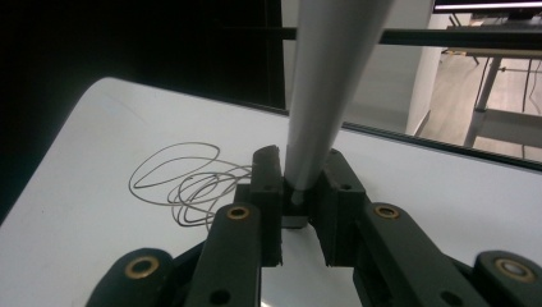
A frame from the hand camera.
Prompt: Give me the difference in range between the board at (x=77, y=211) and the scribble at (x=184, y=183), the first being farther.
Response: about 1.4 inches

Prompt: Give me the difference in range between point (x=499, y=35) and point (x=123, y=250), the first being farther.
Response: about 19.3 inches

Prompt: Give me the difference in range between point (x=407, y=102) and point (x=115, y=125), the first being farther.
Response: about 45.2 inches

